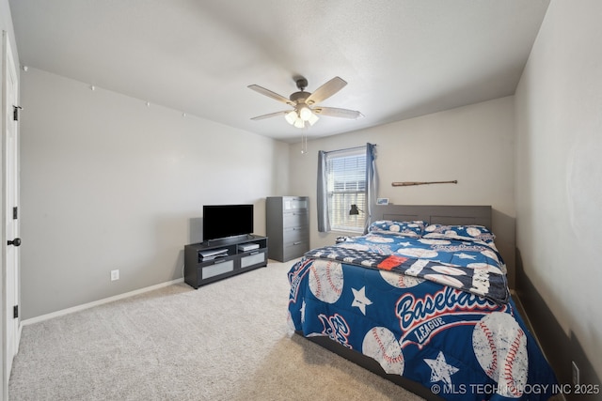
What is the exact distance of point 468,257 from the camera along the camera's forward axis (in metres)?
2.16

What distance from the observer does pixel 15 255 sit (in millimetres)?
2002

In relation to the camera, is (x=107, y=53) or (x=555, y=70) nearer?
(x=555, y=70)

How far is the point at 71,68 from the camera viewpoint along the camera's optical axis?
92.5 inches

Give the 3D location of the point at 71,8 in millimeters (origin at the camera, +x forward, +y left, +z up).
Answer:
(1639, 1626, 1357)

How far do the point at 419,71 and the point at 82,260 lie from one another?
13.9ft

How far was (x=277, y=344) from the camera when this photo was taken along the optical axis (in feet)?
6.59

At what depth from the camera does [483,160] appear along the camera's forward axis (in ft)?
10.5

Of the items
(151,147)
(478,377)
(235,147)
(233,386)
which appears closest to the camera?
(478,377)

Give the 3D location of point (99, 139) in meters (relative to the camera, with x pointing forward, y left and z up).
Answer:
(2.76, 2.40, 0.73)

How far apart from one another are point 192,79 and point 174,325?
2599 mm

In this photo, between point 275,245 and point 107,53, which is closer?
point 107,53

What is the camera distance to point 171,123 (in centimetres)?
340

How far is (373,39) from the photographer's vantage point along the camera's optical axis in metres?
1.94

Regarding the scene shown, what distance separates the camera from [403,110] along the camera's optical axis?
11.3 ft

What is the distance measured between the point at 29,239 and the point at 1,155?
1711mm

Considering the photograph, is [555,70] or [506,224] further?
[506,224]

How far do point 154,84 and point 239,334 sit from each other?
2.86 meters

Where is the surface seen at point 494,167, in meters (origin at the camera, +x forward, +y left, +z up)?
(3.12, -2.60, 0.44)

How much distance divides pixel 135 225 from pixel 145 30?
2.27m

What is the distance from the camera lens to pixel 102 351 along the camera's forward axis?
1.92 metres

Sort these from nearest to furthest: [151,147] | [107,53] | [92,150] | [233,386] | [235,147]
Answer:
[233,386]
[107,53]
[92,150]
[151,147]
[235,147]

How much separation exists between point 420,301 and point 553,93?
1737 millimetres
